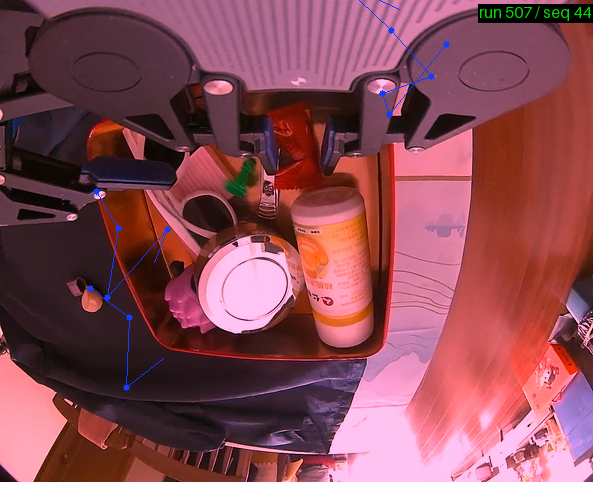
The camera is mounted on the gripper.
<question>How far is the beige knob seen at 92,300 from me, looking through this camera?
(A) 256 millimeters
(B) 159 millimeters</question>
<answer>A</answer>
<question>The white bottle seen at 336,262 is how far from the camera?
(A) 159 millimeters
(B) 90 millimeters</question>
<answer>A</answer>
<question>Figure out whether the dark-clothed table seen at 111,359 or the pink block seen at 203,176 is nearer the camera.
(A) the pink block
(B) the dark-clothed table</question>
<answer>A</answer>
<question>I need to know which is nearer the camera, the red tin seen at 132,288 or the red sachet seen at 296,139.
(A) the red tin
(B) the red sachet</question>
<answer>B</answer>
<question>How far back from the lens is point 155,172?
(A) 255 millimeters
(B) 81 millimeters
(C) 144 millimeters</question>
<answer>C</answer>
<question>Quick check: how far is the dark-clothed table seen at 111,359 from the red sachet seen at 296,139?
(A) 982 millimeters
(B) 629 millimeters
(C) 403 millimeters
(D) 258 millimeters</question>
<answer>C</answer>
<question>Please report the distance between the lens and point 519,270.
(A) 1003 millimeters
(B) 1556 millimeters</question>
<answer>A</answer>
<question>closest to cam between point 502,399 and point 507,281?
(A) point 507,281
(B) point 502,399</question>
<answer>A</answer>
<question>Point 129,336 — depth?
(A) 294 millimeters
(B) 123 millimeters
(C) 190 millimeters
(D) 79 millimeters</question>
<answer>A</answer>
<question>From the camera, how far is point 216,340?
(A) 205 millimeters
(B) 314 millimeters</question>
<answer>A</answer>
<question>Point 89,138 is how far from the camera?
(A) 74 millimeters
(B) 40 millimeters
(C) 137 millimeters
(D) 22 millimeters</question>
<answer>C</answer>
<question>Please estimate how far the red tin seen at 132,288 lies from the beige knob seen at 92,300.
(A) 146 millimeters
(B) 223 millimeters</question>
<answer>A</answer>
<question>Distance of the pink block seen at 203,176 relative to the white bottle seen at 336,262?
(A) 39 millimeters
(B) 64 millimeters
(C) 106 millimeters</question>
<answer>C</answer>
